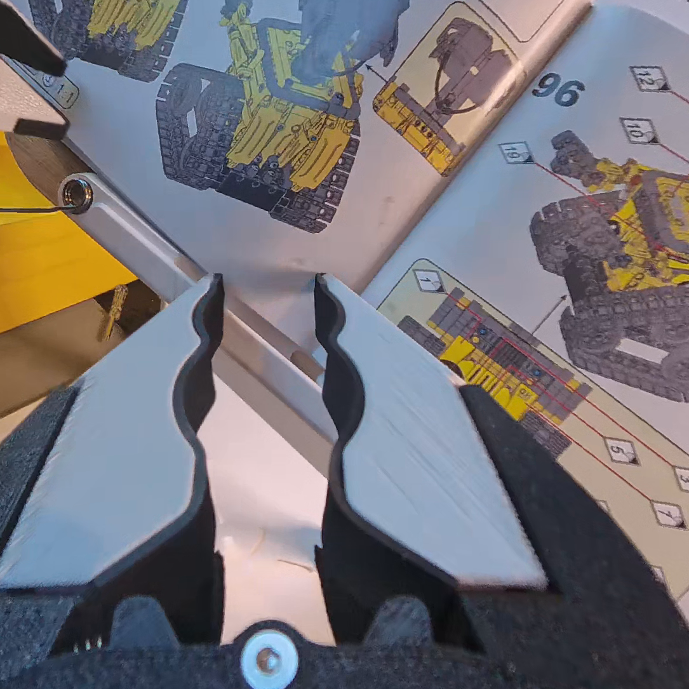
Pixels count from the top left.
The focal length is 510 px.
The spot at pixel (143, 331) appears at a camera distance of 4.1 inches.
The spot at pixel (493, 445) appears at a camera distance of 3.4 inches.
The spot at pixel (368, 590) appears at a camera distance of 3.0 inches.
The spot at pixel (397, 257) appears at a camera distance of 6.0 inches.
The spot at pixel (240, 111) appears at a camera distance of 5.9 inches.
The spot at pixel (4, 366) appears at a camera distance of 10.8 inches.
